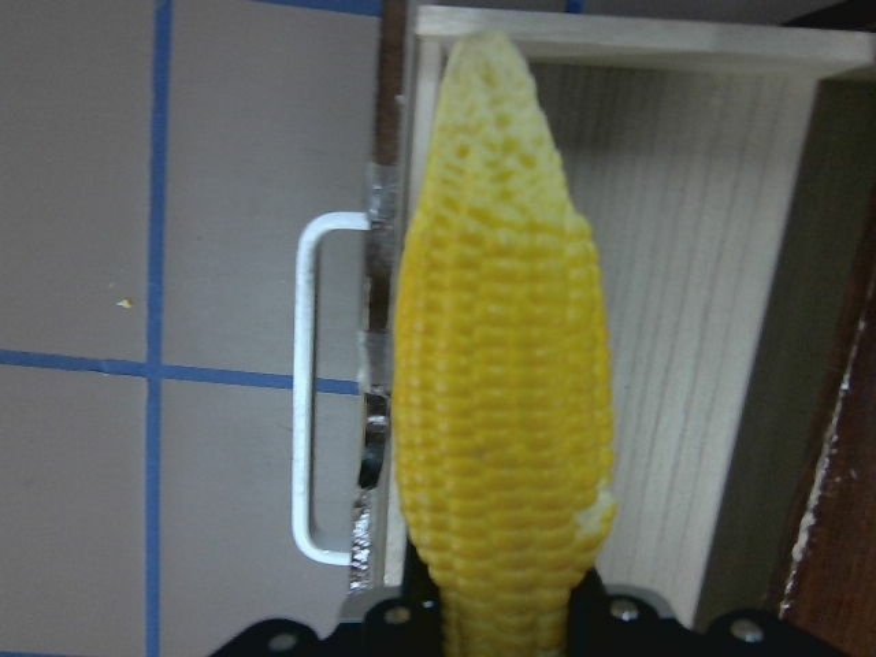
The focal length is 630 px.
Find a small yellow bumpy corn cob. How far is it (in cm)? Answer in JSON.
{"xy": [503, 403], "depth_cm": 11.5}
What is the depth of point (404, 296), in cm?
12.5
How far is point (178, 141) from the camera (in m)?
0.39
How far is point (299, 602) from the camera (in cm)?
47.7
